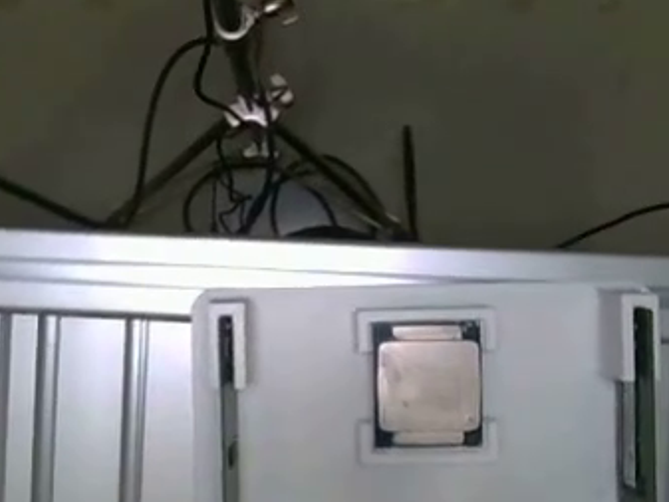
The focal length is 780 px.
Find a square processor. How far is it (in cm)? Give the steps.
Location: (425, 362)
Opposite edges: (427, 324), (429, 446)
Apparent span = √((429 - 427)² + (446 - 324)²) = 122 px
True span ≈ 5.0 cm
Distance = focal length × true span / apparent span = 780 × 5.0 / 122 = 32.0 cm
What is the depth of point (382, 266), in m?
0.344
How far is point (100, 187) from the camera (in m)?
1.220
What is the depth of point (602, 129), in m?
1.209
